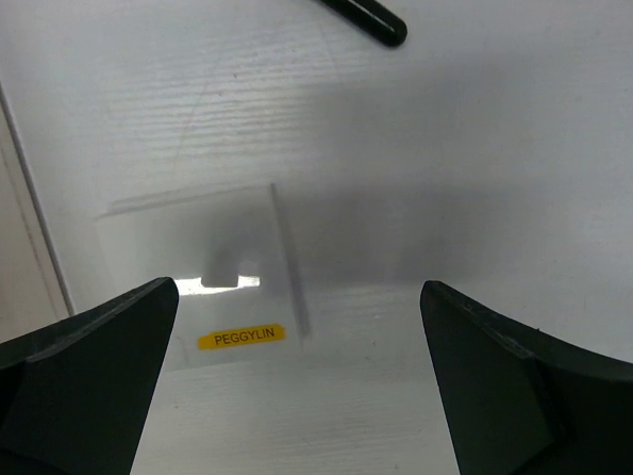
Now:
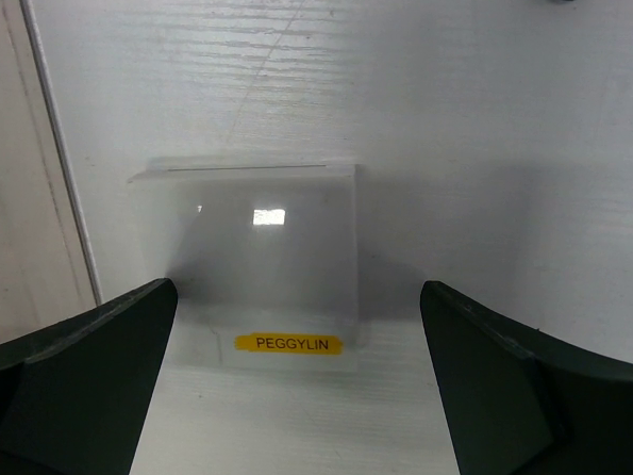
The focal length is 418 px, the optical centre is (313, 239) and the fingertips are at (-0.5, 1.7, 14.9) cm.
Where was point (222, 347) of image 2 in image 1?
[187, 350]
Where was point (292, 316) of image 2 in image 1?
[240, 312]
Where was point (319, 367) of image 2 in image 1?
[271, 354]
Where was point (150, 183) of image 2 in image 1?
[112, 219]
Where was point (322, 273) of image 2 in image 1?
[259, 271]
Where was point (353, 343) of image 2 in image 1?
[294, 327]
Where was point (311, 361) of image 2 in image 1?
[262, 349]
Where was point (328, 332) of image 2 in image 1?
[271, 321]
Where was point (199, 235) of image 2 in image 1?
[156, 255]
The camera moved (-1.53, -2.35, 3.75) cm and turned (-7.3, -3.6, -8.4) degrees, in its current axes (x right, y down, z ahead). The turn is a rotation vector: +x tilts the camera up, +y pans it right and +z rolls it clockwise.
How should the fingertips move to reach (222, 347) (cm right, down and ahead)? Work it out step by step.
Same point in image 1: (187, 350)
Lens distortion: small
Without the rotation = (187, 350) rotated by (7.3, 3.6, 8.4) degrees = (207, 277)
Parallax in y = 277 - 347 = -70 px
Pixels from centre = 277 - 239 = 38 px
Depth = (focal length * move down - pixels from centre * move ahead) / parallax = (418 * (-2.35) - 38 * 3.75) / (-70) = (-982.3 - 142.5) / (-70) = -1124.8 / (-70) = 16.1 cm
Right of the camera = (x - centre x) * depth / focal length = (222 - 313) * 16.1 / 418 = -3.5 cm
Down from the camera = (y - centre y) * depth / focal length = (347 - 239) * 16.1 / 418 = 4.2 cm
Offset = (right, down, depth) - fingertips = (-3.5, 4.2, 16.1) - (-0.5, 1.7, 14.9) = (-3.0, 2.5, 1.2) cm
Between the fingers? no
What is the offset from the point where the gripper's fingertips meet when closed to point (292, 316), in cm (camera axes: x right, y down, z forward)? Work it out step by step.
Same point in image 1: (240, 312)
Lens distortion: small
Without the rotation = (240, 312) rotated by (7.3, 3.6, 8.4) degrees = (262, 249)
Parallax in y = 249 - 316 = -67 px
Pixels from centre = 249 - 239 = 10 px
Depth = (focal length * move down - pixels from centre * move ahead) / parallax = (418 * (-2.35) - 10 * 3.75) / (-67) = (-982.3 - 37.5) / (-67) = -1019.8 / (-67) = 15.2 cm
Right of the camera = (x - centre x) * depth / focal length = (292 - 313) * 15.2 / 418 = -0.8 cm
Down from the camera = (y - centre y) * depth / focal length = (316 - 239) * 15.2 / 418 = 2.8 cm
Offset = (right, down, depth) - fingertips = (-0.8, 2.8, 15.2) - (-0.5, 1.7, 14.9) = (-0.3, 1.1, 0.3) cm
Between the fingers? yes
